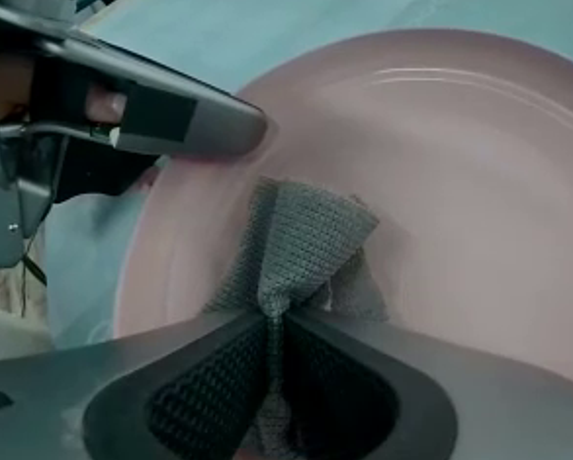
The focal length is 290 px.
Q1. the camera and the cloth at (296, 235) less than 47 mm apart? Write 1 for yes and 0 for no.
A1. 0

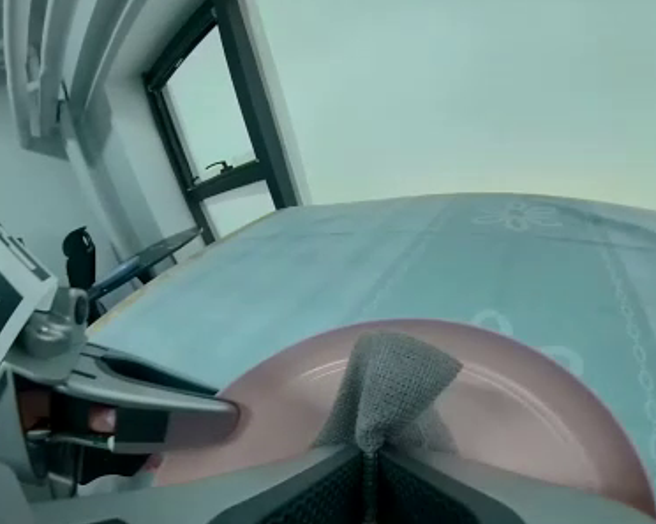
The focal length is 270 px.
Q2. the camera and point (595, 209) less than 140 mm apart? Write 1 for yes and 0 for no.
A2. 0

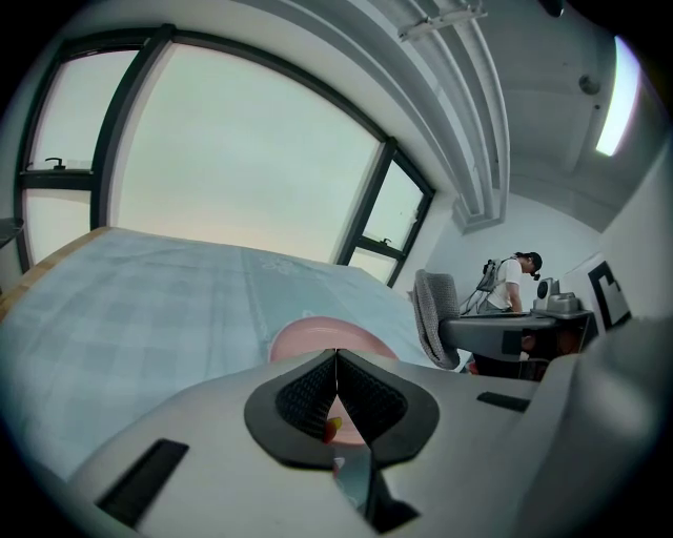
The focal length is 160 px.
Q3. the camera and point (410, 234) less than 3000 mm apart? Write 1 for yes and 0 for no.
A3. 1

